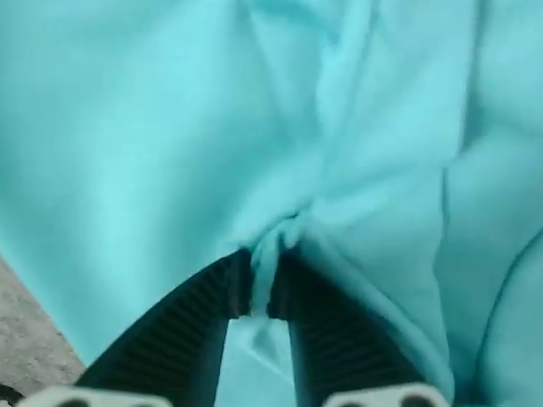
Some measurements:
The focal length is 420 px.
**Could you estimate how far point [484, 235] is from the camera, in m? Round it.**
0.12

**Point [118, 399] or point [139, 308], which one's closer?**
point [118, 399]

**Which sits closer to the camera, point [489, 226] or point [41, 190], in this frame?**
point [489, 226]

**Depth-wise, which is further back, point [260, 39] or point [30, 230]?**
point [30, 230]

**How far do you reckon point [41, 190] is from point [484, 235], in m? Round it.**
0.13

**Distance, point [118, 399] to point [260, 39], in m? Round it.**
0.09

**Point [139, 308] to point [489, 226], how far, in m? Round it.**
0.11

